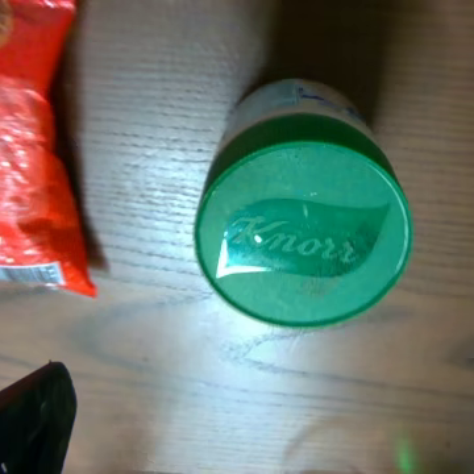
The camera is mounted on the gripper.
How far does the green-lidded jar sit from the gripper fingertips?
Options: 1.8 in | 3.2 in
1.8 in

